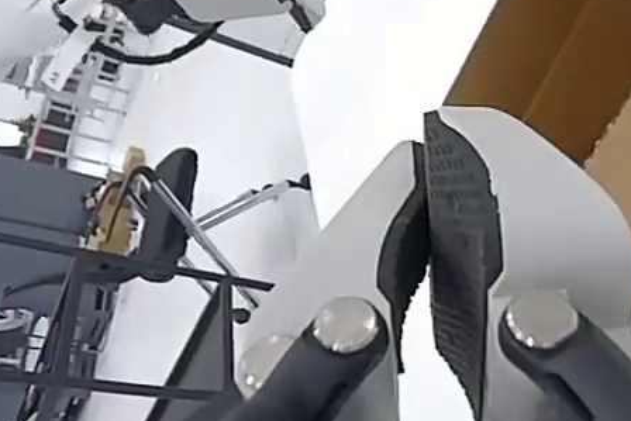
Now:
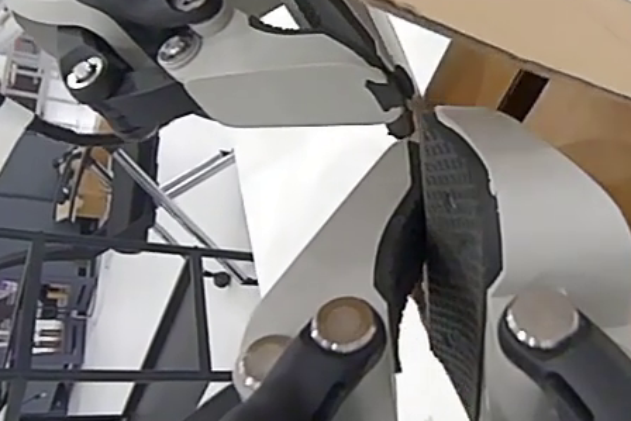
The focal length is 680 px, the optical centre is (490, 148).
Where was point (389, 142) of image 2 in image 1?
hidden
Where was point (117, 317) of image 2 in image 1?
[130, 350]
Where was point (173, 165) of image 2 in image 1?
[208, 198]
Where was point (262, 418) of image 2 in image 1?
on the gripper
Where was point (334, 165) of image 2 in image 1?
hidden
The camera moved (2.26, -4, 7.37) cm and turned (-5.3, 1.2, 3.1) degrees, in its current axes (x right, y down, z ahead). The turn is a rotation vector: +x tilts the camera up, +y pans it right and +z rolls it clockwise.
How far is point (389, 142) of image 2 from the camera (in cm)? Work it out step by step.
In image 1: hidden, so can't triangulate
Depth by eye ~ 35.8 cm
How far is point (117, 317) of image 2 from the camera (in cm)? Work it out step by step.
In image 1: (130, 350)
Lens distortion: small
Without the rotation = (130, 350) rotated by (5.3, -1.2, -3.1) degrees = (130, 304)
Parallax in x = 130 - 117 = 13 px
Pixels from centre = 130 - 490 = -360 px
Depth = (focal length * move right - pixels from centre * move ahead) / parallax = (680 * 2.26 - (-360) * 7.37) / 13 = (1536.8 - (-2653.2)) / 13 = 4190 / 13 = 322.3 cm
